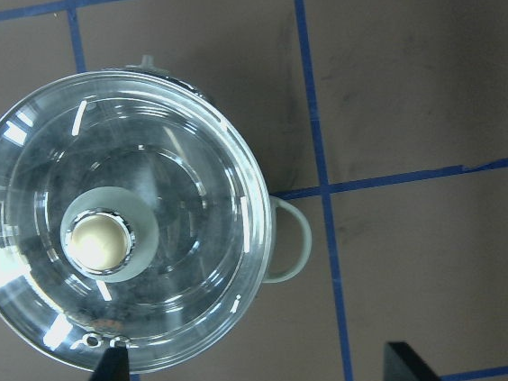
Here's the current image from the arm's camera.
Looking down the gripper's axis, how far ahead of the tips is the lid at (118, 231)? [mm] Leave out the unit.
112
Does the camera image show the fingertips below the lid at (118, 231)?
Yep
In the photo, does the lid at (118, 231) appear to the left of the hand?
Yep
